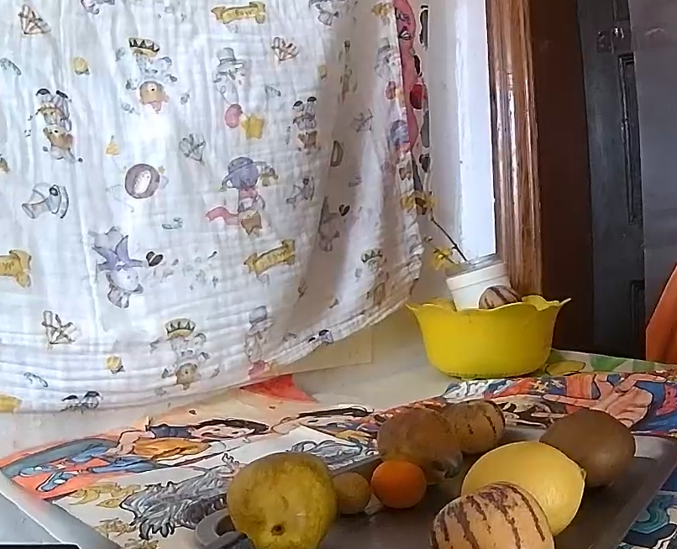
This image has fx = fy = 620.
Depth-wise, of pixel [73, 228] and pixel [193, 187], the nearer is pixel [73, 228].
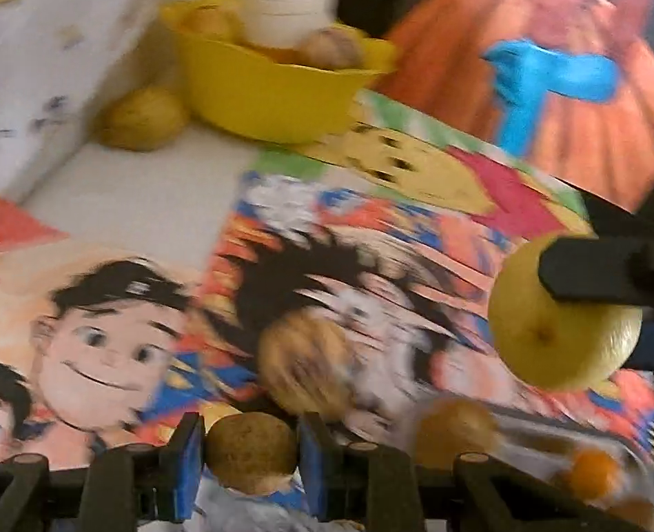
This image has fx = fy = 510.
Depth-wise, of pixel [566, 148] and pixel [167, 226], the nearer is pixel [167, 226].
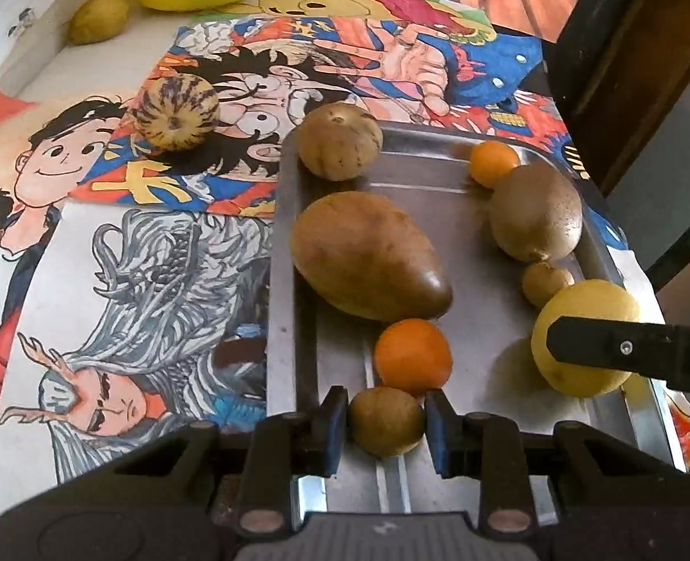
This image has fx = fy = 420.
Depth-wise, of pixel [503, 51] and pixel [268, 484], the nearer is pixel [268, 484].
